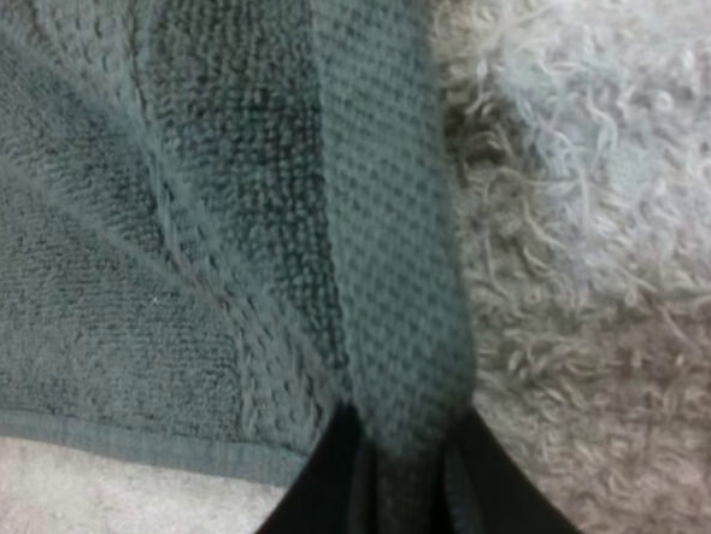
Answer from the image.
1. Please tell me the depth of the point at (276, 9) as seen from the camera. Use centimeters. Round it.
Maybe 12 centimeters.
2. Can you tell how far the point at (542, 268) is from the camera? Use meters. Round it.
That's 0.11 meters.
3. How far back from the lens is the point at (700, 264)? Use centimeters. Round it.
It's roughly 10 centimeters from the lens.
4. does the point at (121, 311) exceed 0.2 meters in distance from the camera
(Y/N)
N
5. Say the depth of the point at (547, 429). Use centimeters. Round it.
Approximately 12 centimeters.
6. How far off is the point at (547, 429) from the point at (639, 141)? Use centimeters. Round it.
Around 5 centimeters.
